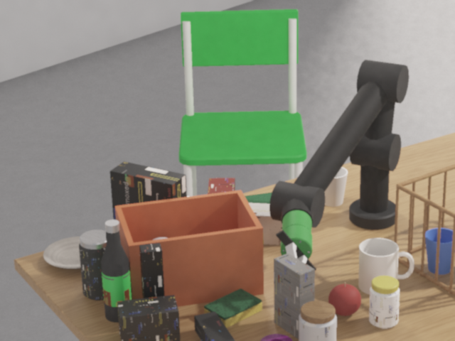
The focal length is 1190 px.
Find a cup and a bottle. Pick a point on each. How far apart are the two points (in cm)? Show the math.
Cup: pixel (443, 250), depth: about 273.2 cm
Bottle: pixel (114, 271), depth: about 256.1 cm
Difference in the image plane: about 73.7 cm
Depth difference = 273.2 - 256.1 = 17.1 cm
Total distance = sqrt(difference in the image plane^2 + depth difference^2) = sqrt(73.7^2 + 17.1^2) = 75.7 cm
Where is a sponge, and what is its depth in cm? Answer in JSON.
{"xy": [234, 307], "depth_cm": 260.9}
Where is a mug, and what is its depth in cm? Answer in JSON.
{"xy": [379, 261], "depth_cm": 265.3}
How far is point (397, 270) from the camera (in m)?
2.701
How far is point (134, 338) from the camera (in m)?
2.513
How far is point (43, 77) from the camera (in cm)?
612.9
